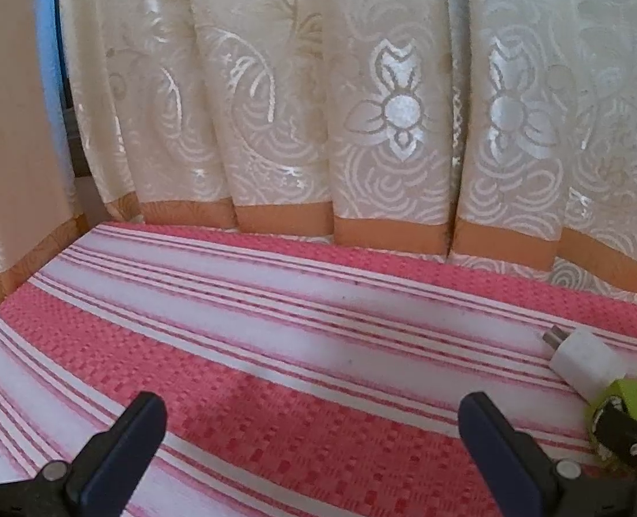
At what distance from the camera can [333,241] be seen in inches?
12.09

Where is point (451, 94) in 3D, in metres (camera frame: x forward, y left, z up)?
(0.203, -0.087, 0.110)

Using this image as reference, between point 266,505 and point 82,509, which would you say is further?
point 266,505

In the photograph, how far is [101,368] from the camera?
188 mm

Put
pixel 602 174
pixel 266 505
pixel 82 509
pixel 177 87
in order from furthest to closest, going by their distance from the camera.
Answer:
pixel 177 87 > pixel 602 174 > pixel 266 505 > pixel 82 509

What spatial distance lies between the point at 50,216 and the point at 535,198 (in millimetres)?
468

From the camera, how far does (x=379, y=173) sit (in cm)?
25.2

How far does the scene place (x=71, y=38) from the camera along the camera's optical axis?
252 mm

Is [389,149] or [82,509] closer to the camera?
[82,509]

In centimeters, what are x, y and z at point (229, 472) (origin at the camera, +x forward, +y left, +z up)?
(13.6, 4.1, -9.7)

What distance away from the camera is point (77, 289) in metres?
0.263

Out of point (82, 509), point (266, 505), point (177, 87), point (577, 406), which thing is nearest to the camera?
point (82, 509)

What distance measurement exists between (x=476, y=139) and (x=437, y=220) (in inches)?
2.85

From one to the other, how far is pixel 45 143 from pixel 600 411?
52.9 cm

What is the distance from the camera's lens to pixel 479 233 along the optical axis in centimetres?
25.0

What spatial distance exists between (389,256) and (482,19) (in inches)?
7.69

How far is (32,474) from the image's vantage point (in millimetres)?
117

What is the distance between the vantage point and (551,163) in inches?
7.66

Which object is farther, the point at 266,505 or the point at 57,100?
the point at 57,100

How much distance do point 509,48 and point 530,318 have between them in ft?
0.594

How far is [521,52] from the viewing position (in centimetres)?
15.8

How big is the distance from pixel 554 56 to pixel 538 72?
0.66 inches

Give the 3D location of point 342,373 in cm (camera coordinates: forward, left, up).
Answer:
(18.7, -1.4, -6.4)
